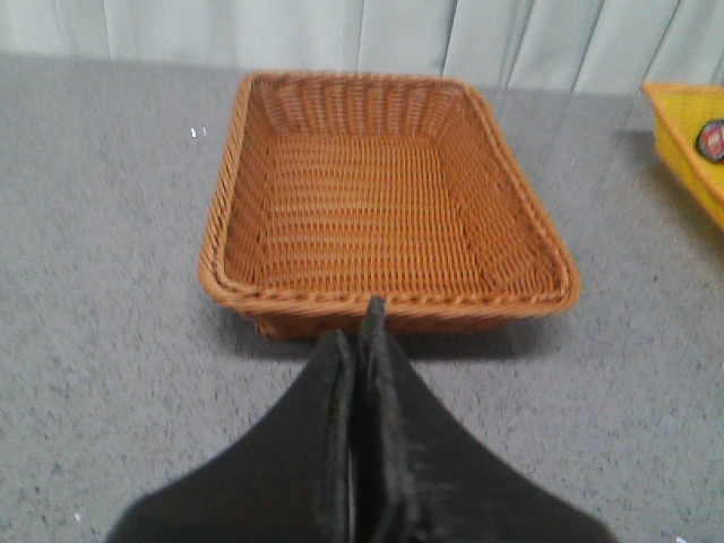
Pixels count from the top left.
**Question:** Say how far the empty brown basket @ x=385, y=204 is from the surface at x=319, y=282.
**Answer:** around 4.6 in

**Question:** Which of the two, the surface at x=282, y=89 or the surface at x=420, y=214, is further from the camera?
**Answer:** the surface at x=282, y=89

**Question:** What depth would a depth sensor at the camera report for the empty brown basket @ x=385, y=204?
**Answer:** around 19.6 in

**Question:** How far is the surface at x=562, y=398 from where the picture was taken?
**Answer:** around 14.5 in

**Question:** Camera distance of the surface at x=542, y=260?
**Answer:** around 15.3 in

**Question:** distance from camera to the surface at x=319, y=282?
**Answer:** around 16.4 in

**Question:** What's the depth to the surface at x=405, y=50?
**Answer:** around 28.5 in

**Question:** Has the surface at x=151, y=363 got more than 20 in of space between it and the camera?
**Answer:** nope

